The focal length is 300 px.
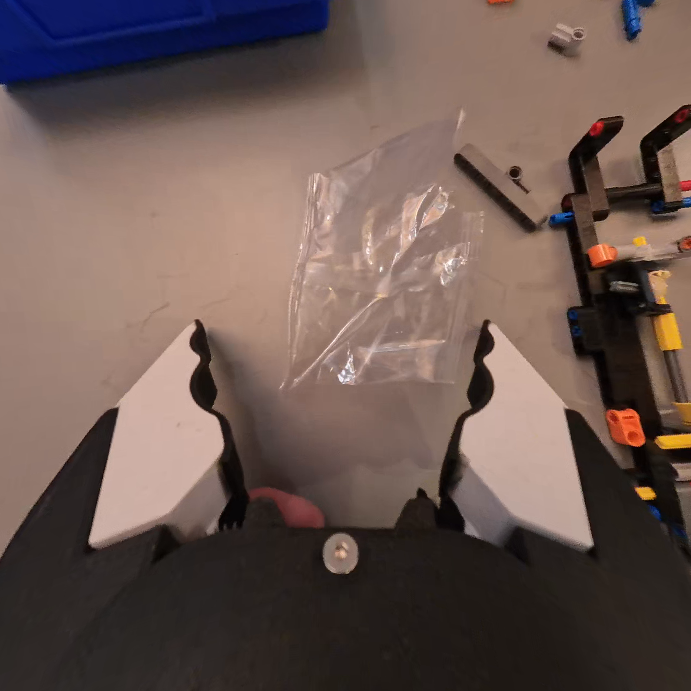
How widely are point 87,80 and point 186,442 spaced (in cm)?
22.2

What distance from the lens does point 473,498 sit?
0.214 ft

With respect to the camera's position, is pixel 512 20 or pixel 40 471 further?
pixel 512 20

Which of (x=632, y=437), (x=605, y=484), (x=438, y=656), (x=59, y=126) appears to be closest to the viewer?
(x=438, y=656)

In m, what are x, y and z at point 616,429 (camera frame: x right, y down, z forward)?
(0.120, 0.037, 0.133)

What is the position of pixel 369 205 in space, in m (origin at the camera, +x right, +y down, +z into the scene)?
(0.012, -0.073, 0.155)

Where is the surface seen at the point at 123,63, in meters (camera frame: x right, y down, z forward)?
(-0.122, -0.156, 0.163)

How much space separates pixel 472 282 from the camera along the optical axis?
0.148m

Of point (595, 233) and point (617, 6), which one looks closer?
point (595, 233)

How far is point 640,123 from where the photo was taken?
157mm

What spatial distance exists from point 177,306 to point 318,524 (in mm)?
124

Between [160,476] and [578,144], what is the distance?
0.706 ft

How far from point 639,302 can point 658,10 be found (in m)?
0.174

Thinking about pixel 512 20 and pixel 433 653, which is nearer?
pixel 433 653

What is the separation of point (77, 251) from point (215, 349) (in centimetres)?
9.1

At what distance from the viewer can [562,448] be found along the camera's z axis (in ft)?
0.234

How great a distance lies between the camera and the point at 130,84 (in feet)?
0.542

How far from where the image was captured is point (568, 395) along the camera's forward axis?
140 mm

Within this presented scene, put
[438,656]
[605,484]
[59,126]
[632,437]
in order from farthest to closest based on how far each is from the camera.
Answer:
[59,126]
[632,437]
[605,484]
[438,656]

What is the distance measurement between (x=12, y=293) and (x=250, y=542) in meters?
0.194

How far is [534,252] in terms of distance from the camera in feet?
0.492

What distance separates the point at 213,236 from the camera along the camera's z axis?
154 mm

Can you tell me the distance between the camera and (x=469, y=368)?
14.3 centimetres
